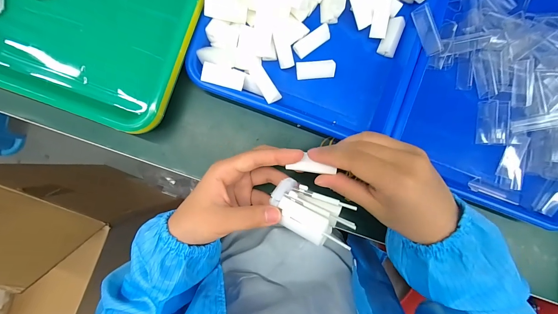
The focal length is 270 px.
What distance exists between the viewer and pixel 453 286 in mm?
225

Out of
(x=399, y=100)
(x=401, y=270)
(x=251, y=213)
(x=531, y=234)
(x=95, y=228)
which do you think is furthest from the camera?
(x=95, y=228)

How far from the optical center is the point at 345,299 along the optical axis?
1.029ft

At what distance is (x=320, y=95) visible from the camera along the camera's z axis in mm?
332

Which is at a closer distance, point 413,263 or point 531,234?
point 413,263

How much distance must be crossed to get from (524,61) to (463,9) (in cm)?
9.5

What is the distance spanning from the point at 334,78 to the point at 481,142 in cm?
20.3

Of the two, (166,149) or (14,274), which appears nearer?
(166,149)

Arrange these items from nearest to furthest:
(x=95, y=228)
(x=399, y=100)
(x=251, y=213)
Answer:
(x=251, y=213) < (x=399, y=100) < (x=95, y=228)

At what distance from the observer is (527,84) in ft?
1.054

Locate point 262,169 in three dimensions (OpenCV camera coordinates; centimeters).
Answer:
(-1.8, 1.3, 27.5)

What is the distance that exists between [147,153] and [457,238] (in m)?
0.331

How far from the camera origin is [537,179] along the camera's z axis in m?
0.327

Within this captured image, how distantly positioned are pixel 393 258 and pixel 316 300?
0.107m

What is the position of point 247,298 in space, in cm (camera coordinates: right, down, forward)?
(-3.8, 16.4, 30.7)

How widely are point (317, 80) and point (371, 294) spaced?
0.928 ft

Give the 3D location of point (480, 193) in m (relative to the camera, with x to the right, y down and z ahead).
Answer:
(0.250, 0.046, 0.330)

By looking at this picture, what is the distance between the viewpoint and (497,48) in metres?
0.315

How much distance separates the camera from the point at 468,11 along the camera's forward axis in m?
0.334

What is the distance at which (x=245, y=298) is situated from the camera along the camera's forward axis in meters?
0.307

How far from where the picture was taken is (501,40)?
311 millimetres

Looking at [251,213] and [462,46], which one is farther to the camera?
[462,46]

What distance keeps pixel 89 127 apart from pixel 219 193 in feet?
0.671
